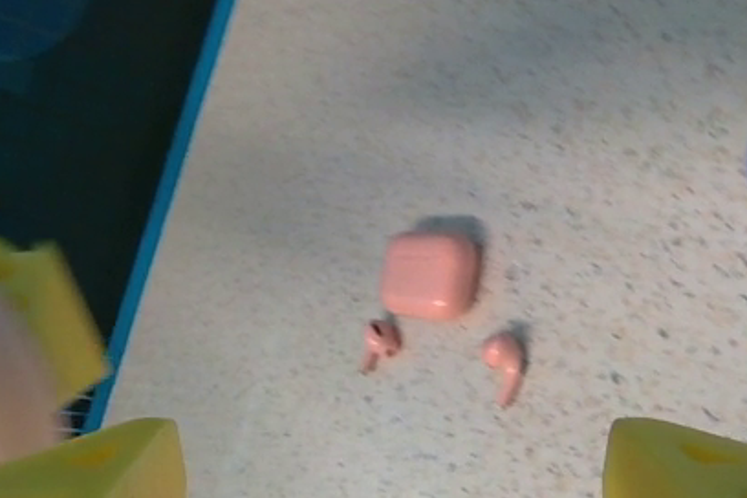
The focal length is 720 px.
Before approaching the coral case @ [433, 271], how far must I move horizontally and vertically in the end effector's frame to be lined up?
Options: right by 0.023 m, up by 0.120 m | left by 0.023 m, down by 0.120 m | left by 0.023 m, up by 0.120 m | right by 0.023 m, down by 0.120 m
right by 0.023 m, down by 0.120 m
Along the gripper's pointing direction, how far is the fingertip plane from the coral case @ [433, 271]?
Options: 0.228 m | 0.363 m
0.228 m
